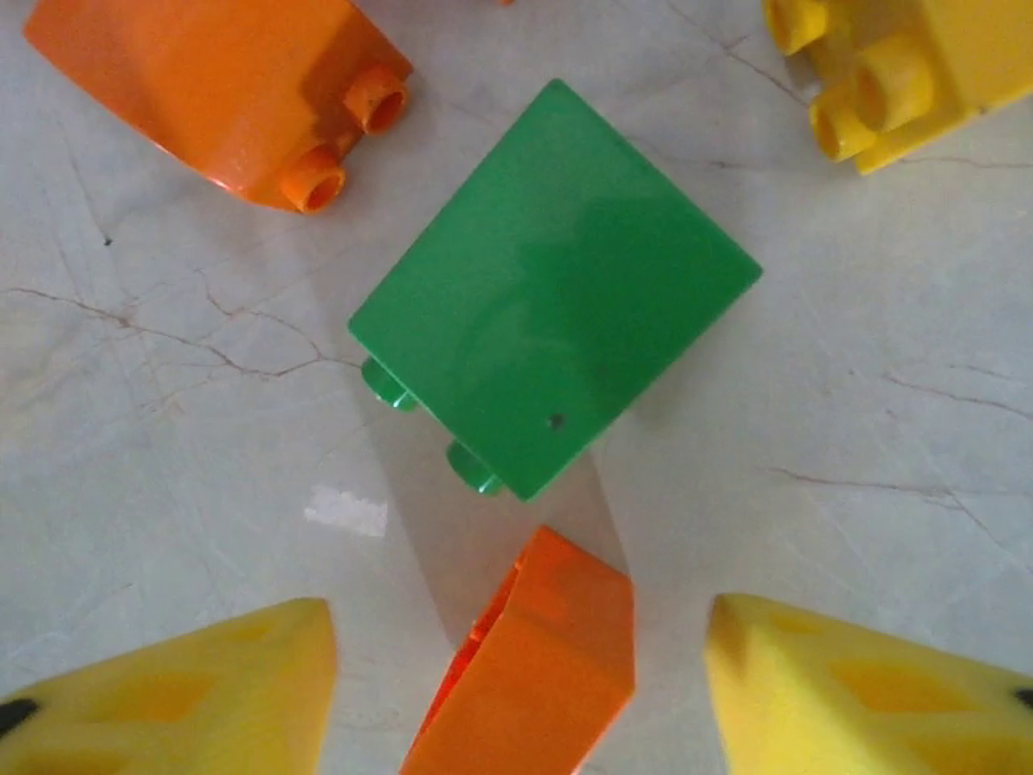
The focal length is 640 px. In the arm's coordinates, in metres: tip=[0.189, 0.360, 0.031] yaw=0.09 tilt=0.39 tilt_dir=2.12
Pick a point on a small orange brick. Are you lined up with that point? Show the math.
Small orange brick: pixel (533, 687)
Spot straight below the gripper: (519, 628)
Error right in the image ≈ 0.004 m
Error up in the image ≈ -0.003 m
Image right, in the arm's axes = (cos(yaw), sin(yaw)) = (cos(0.09), sin(0.09)) = (0.996, 0.090)
Image up, in the arm's axes = (-sin(yaw), cos(yaw)) = (-0.090, 0.996)
Move = error right · image right + error up · image up = 0.004 · (0.996, 0.090) + (-0.003) · (-0.090, 0.996) = (0.004, -0.003) m
Goal = tip + move = (0.189, 0.360) + (0.004, -0.003) = (0.193, 0.357) m
Distance to move = √(0.004² + (-0.003)²) = 0.005 m
Lined up (within 0.02 m)? 0.005 < 0.02, so yes
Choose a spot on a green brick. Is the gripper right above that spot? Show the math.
Green brick: pixel (557, 291)
Spot straight below the gripper: (519, 628)
Error right in the image ≈ 0.006 m
Error up in the image ≈ 0.049 m
Image right, in the arm's axes = (cos(yaw), sin(yaw)) = (cos(0.09), sin(0.09)) = (0.996, 0.090)
Image up, in the arm's axes = (-sin(yaw), cos(yaw)) = (-0.090, 0.996)
Move = error right · image right + error up · image up = 0.006 · (0.996, 0.090) + 0.049 · (-0.090, 0.996) = (0.002, 0.049) m
Goal = tip + move = (0.189, 0.360) + (0.002, 0.049) = (0.191, 0.409) m
Distance to move = √(0.002² + 0.049²) = 0.049 m
Lined up (within 0.02 m)? 0.049 ≥ 0.02, so no
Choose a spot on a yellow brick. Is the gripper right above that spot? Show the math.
Yellow brick: pixel (904, 73)
Spot straight below the gripper: (519, 628)
Error right in the image ≈ 0.046 m
Error up in the image ≈ 0.071 m
Image right, in the arm's axes = (cos(yaw), sin(yaw)) = (cos(0.09), sin(0.09)) = (0.996, 0.090)
Image up, in the arm's axes = (-sin(yaw), cos(yaw)) = (-0.090, 0.996)
Move = error right · image right + error up · image up = 0.046 · (0.996, 0.090) + 0.071 · (-0.090, 0.996) = (0.039, 0.075) m
Goal = tip + move = (0.189, 0.360) + (0.039, 0.075) = (0.228, 0.435) m
Distance to move = √(0.039² + 0.075²) = 0.085 m
Lined up (within 0.02 m)? 0.085 ≥ 0.02, so no
